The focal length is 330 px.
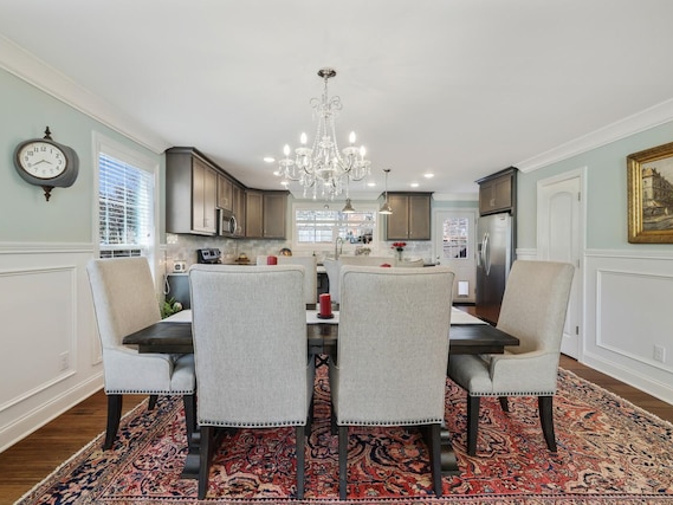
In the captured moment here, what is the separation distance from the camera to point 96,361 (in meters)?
2.65

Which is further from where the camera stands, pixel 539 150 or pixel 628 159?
pixel 539 150

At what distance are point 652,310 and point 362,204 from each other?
15.2 ft

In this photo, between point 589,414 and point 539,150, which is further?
point 539,150

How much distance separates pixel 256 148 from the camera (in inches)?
145

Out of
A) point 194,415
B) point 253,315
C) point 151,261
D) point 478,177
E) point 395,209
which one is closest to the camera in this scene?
point 253,315

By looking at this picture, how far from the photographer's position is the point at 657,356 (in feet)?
8.94

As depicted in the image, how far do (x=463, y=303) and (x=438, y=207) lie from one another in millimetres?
1953

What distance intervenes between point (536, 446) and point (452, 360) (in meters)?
0.67

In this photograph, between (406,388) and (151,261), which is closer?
(406,388)

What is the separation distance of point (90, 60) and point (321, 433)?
8.70 feet

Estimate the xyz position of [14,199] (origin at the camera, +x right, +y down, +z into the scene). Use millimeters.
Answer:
(-1926, -318, 1965)

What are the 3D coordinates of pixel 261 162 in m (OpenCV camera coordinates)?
(-0.96, -1.16, 4.30)

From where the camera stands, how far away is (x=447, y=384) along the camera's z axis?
292cm

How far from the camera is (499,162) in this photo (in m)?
4.34

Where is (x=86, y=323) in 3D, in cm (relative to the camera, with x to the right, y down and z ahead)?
(-192, 55, 254)

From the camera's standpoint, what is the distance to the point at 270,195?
6351 mm

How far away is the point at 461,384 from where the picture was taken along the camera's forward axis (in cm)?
191

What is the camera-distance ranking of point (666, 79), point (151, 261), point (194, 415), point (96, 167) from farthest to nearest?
point (151, 261) → point (96, 167) → point (666, 79) → point (194, 415)

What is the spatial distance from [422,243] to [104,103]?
551 cm

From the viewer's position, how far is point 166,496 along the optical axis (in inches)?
61.4

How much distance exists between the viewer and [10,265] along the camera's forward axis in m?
1.93

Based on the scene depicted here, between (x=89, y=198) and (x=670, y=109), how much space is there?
4.49 meters
